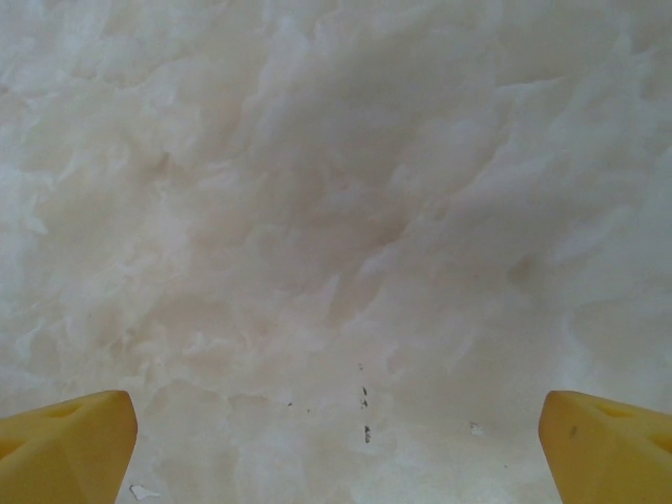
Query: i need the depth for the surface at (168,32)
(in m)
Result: 0.204 m
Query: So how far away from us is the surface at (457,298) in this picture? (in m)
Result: 0.151 m
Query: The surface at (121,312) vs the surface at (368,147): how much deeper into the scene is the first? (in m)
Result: 0.034 m
